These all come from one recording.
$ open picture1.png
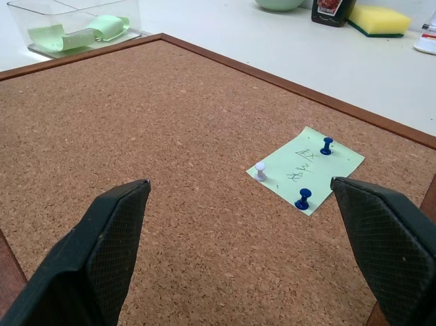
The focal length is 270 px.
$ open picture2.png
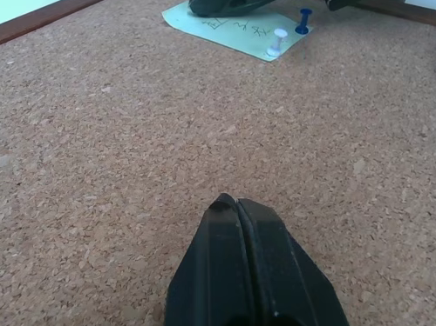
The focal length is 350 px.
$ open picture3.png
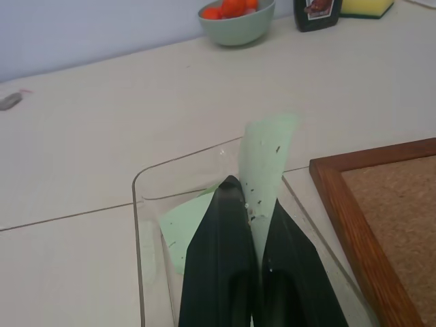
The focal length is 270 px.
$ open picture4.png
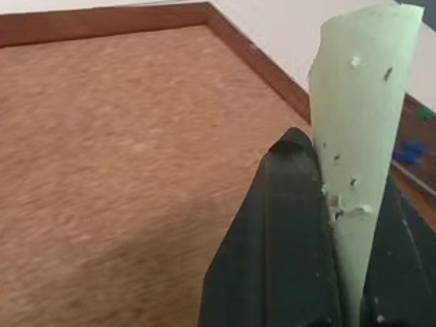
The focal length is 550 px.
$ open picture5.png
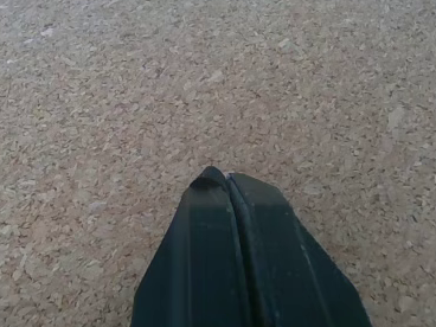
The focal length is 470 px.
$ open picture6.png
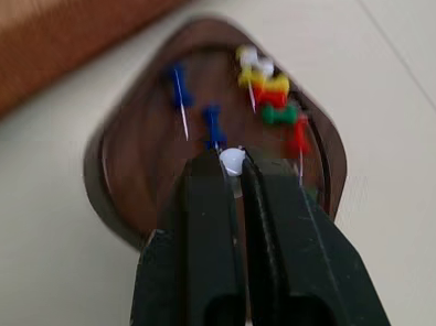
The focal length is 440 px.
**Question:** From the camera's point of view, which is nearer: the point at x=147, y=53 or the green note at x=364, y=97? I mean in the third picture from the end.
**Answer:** The green note at x=364, y=97, by the look of it.

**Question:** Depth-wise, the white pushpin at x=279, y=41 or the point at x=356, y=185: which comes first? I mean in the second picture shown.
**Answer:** the point at x=356, y=185

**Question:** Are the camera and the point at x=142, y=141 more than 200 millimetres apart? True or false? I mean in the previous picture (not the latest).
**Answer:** False.

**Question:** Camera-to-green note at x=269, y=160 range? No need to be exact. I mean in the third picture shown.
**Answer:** The green note at x=269, y=160 sits about 76 millimetres away.

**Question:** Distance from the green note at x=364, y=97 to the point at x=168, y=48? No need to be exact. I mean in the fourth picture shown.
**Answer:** Close to 201 millimetres.

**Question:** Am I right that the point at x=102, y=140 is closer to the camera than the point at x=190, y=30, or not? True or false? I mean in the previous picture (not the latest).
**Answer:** True.

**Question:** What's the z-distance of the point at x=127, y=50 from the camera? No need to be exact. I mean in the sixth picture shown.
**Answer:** It's about 144 millimetres away.

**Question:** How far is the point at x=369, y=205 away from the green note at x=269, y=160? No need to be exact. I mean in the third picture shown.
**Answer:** The distance is about 159 millimetres.

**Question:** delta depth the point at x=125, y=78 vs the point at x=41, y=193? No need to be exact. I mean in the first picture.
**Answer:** Estimated 124 millimetres.

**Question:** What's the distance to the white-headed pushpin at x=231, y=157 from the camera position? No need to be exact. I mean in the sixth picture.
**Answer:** 93 millimetres from the camera.

